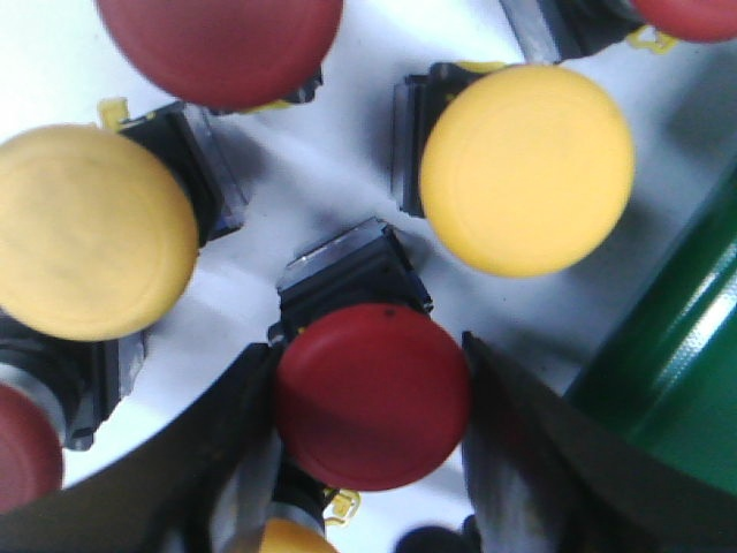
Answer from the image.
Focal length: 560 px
Which vertical direction in the frame gets the red button at (374, 392) over to the yellow button at (527, 169)? up
Given that the yellow button at (527, 169) won't move, must the red button at (374, 392) go left or right to reach it? right
Does the red button at (374, 392) have a width smaller than 5 centimeters? Reply YES or NO. YES
Considering the gripper fingers open to 2 centimeters, is the yellow button at (527, 169) narrow enough to fit between them? Reply YES or NO. NO
